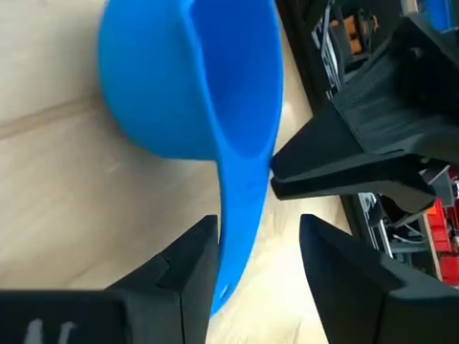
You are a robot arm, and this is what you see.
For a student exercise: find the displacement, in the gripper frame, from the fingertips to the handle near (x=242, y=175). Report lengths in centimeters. left by 0.6 centimetres; up by 1.6 centimetres; forward by 0.8 centimetres
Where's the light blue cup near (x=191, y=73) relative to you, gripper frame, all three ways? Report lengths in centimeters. left by 2.1 centimetres; up by 5.2 centimetres; back by 0.5 centimetres
